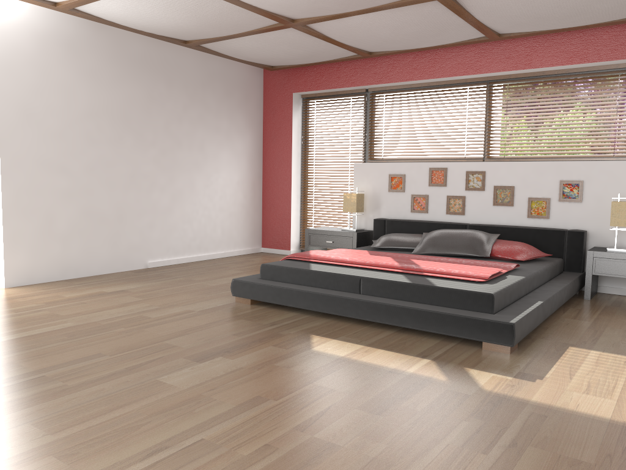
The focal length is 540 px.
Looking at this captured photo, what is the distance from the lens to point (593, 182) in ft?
16.3

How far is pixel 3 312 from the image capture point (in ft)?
12.6

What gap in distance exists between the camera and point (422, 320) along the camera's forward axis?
132 inches

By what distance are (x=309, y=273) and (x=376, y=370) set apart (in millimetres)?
1363

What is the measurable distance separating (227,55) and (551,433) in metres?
5.23

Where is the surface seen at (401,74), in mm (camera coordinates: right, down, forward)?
(998, -1794, 6085)

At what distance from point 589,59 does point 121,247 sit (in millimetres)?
4897

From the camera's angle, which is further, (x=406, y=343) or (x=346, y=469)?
(x=406, y=343)

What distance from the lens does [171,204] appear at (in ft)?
20.1

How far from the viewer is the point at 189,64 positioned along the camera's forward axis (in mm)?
6183

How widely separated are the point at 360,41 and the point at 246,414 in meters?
4.10

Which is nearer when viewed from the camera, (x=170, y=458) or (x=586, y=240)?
(x=170, y=458)

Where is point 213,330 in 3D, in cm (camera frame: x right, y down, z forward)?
(-64, 61, 347)

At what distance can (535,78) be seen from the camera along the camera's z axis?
548 centimetres

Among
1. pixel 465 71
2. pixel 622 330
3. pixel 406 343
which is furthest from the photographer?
pixel 465 71

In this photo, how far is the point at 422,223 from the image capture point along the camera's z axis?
18.9 ft

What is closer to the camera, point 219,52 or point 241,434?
point 241,434

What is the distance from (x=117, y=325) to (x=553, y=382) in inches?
103

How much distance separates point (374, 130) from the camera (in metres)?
6.52

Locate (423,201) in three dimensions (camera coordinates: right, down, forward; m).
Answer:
(1.21, -0.36, 5.93)

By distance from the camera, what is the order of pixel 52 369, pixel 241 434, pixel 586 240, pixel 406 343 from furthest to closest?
pixel 586 240 → pixel 406 343 → pixel 52 369 → pixel 241 434

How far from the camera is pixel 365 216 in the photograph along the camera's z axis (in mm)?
6362

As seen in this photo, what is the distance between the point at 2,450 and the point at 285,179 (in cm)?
549
